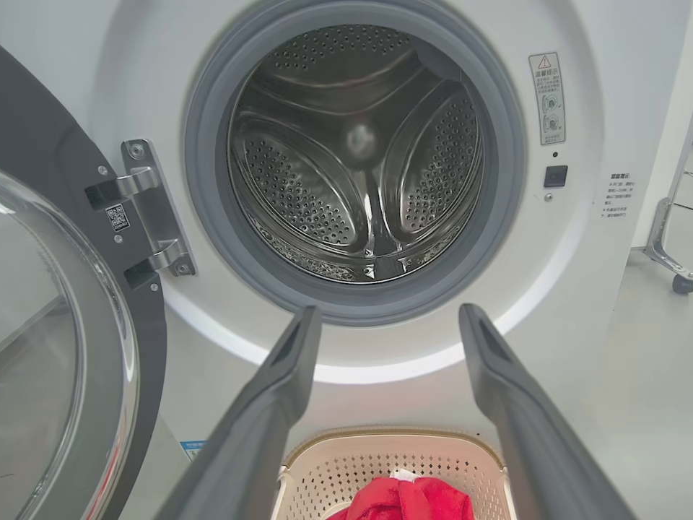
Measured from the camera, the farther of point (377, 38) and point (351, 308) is point (351, 308).
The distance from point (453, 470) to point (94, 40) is 604 mm.
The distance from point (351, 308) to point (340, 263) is 62 mm.
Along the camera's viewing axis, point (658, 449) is 631 mm out.
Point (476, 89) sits 303 mm from the camera.
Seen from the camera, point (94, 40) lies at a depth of 297 mm.
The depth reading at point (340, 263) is 401 mm.
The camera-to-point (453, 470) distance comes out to 458 mm.
